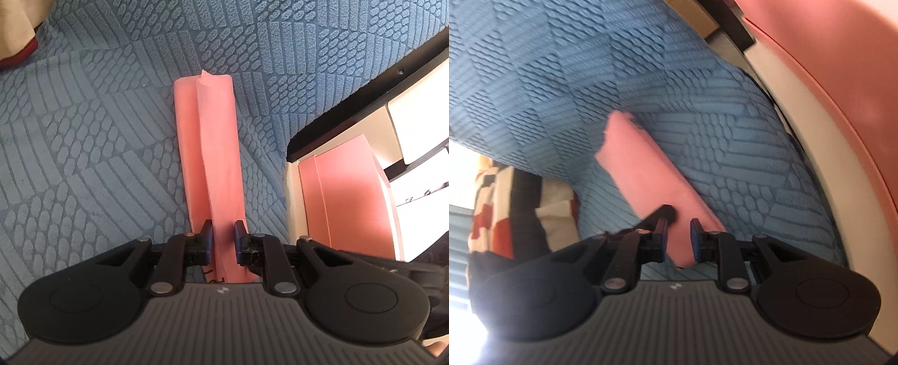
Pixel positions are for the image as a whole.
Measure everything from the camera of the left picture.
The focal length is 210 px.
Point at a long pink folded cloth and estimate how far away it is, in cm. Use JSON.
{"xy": [209, 157], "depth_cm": 14.5}
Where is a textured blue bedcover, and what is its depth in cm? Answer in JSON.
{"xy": [84, 140], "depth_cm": 10.7}
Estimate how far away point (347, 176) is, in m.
0.24
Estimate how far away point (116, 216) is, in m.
0.11
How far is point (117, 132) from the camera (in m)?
0.12
